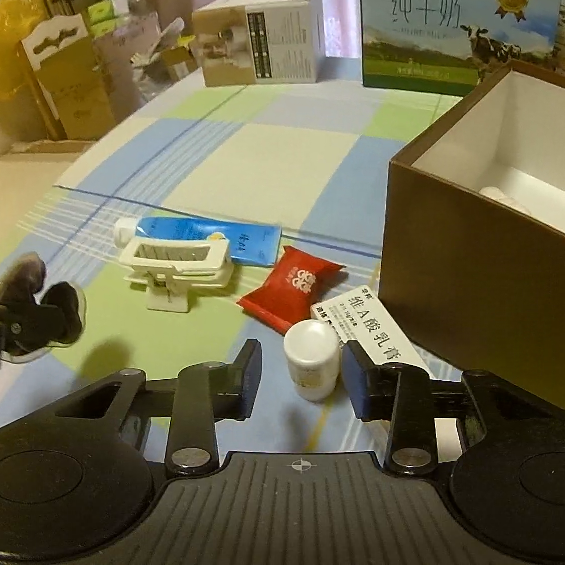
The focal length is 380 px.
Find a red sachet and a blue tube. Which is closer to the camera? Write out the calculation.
Red sachet: at (283, 300), depth ~ 24.1 cm
Blue tube: at (252, 243), depth ~ 29.8 cm
Compare the depths: 24.1 < 29.8
Closer: red sachet
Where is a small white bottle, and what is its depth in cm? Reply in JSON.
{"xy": [311, 341], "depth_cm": 18.1}
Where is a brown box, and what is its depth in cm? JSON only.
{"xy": [546, 300], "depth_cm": 13.5}
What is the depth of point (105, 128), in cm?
105.7
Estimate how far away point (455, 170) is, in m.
0.234
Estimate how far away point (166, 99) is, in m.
0.540
